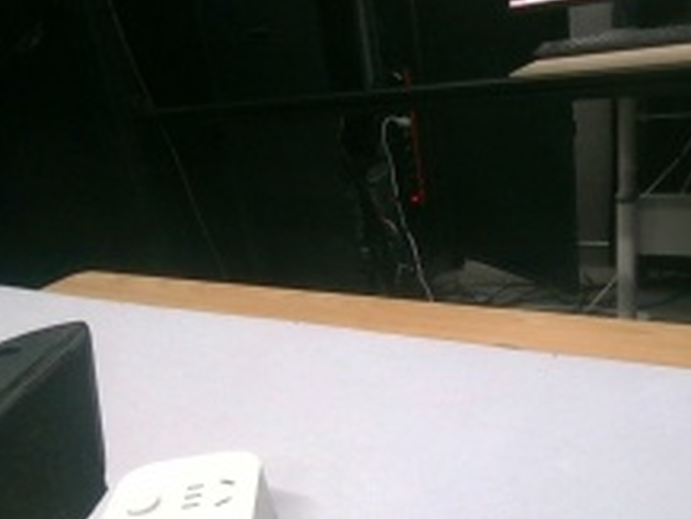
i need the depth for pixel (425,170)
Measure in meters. 2.29
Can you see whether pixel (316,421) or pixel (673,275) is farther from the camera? pixel (673,275)
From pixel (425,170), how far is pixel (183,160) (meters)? 0.93
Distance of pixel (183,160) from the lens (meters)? 1.61
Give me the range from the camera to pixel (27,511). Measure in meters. 0.07
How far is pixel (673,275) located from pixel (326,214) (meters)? 1.08
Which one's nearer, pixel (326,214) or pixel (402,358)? pixel (402,358)
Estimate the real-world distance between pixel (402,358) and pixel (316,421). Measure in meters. 0.09
